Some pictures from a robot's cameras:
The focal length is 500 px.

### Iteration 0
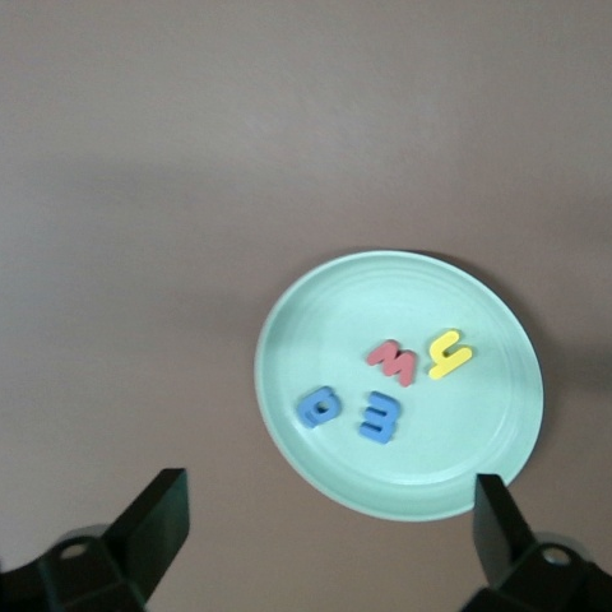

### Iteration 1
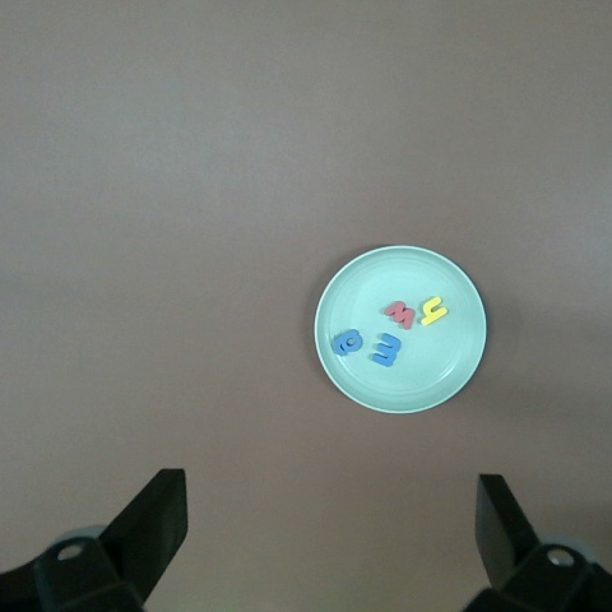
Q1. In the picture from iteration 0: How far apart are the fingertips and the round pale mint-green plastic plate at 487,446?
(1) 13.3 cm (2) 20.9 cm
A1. (2) 20.9 cm

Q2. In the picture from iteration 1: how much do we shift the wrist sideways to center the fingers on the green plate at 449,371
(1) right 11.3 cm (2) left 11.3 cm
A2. (1) right 11.3 cm

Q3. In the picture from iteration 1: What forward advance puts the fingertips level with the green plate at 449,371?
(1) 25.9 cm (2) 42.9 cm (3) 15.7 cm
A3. (2) 42.9 cm

